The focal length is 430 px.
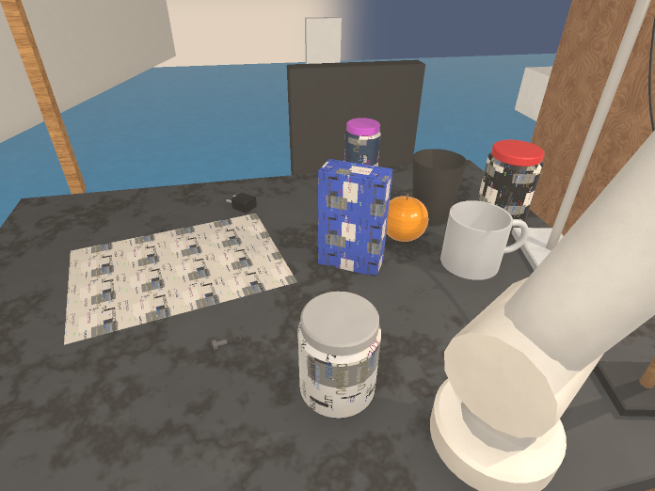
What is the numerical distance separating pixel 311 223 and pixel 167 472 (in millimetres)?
449

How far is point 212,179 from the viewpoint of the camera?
2.405 metres

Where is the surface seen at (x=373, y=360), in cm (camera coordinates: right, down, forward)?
(4.3, 10.9, 40.6)

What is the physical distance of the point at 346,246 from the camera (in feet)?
2.025

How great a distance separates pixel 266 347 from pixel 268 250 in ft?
0.658

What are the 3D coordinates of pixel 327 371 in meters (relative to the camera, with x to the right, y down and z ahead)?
(0.000, 0.115, 0.394)

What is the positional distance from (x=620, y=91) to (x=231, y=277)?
74.5 cm

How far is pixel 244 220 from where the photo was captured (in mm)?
754

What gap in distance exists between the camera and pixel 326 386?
1.336 ft

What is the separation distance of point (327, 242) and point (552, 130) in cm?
62.7

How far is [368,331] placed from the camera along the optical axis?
39.2 cm

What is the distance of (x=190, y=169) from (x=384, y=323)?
7.218ft

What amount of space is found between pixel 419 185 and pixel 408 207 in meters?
0.066

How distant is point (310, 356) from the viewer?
0.397 meters

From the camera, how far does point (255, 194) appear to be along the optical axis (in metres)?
0.834

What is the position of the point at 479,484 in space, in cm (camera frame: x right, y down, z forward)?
(13.2, 20.9, 37.3)

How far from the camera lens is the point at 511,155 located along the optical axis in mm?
685

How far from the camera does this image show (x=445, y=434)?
390 mm
